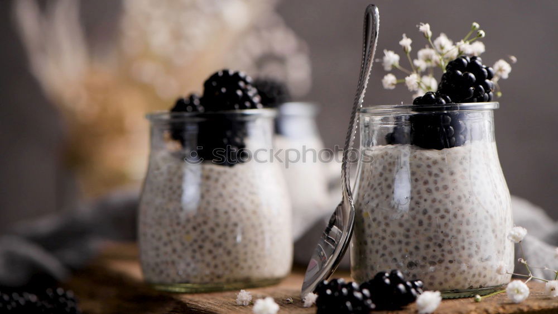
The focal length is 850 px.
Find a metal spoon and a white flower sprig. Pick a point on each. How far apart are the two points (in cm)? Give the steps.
Metal spoon: at (346, 208), depth ≈ 38.0 cm
White flower sprig: at (437, 60), depth ≈ 39.1 cm
Offset across the image ≈ 8.0 cm
Depth offset = 39.1 - 38.0 = 1.1 cm
Distance = √(offset across the image² + depth offset²) = √(8.0² + 1.1²) = 8.1 cm
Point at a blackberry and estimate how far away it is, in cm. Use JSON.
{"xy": [230, 91], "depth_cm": 42.5}
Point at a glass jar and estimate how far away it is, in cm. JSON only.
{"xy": [431, 198], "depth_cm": 35.8}
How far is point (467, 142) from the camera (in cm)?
36.3
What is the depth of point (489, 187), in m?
0.36
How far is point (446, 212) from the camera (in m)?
0.36
